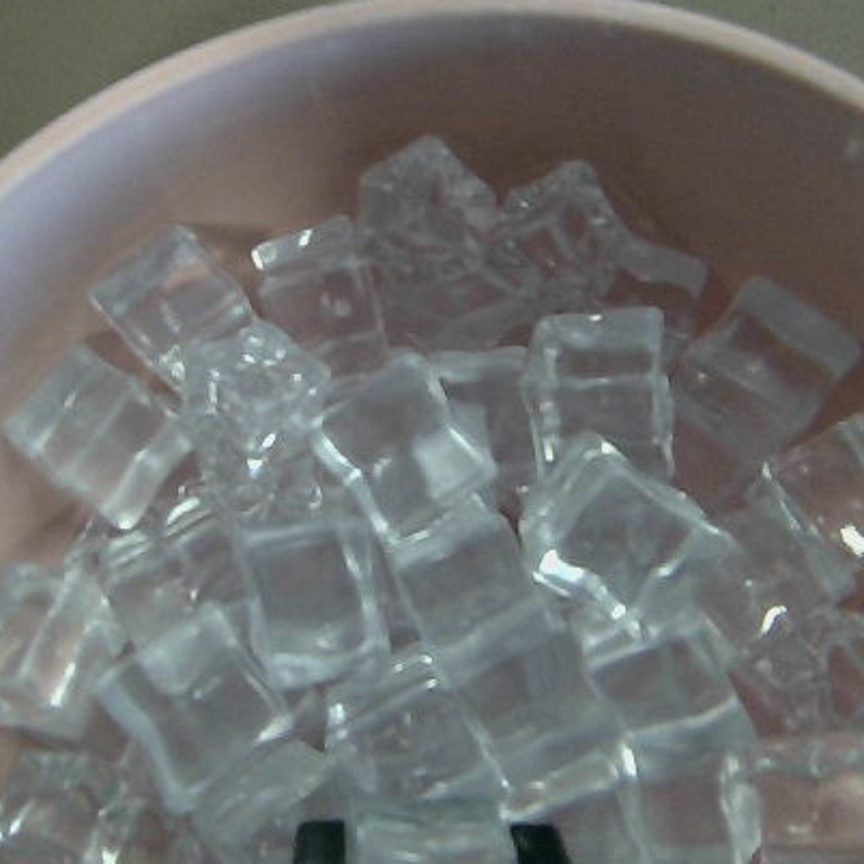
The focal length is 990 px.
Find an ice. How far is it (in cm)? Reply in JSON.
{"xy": [170, 299], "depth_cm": 17.2}
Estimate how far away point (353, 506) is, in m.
0.165
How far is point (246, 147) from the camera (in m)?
0.154
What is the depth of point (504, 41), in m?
0.133
